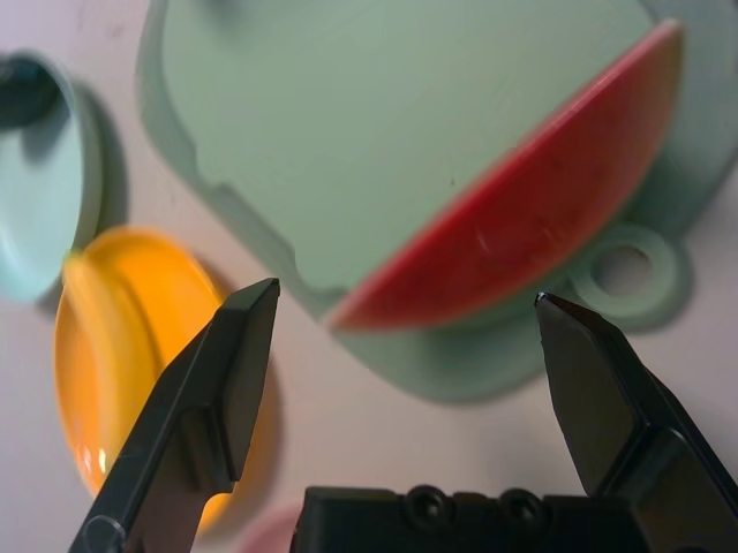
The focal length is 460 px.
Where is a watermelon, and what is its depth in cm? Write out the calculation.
Pixel: (519, 230)
Edge pixels: (393, 330), (676, 87)
Apparent size = √((676 - 393)² + (330 - 87)²) = 373 px
Actual size ≈ 10.9 cm
Depth = focal length · actual size / apparent size = 460 · 10.9 / 373 = 13.4 cm
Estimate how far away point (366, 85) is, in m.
0.23
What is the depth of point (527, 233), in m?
0.14
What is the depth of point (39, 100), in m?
0.38
